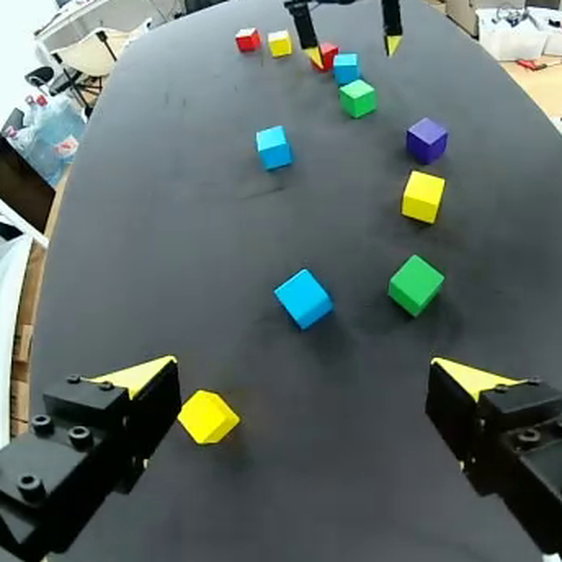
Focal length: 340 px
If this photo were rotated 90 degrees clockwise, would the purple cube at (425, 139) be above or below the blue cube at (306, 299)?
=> below
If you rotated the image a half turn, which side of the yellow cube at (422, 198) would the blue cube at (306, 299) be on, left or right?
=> right
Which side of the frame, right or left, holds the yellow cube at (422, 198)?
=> right
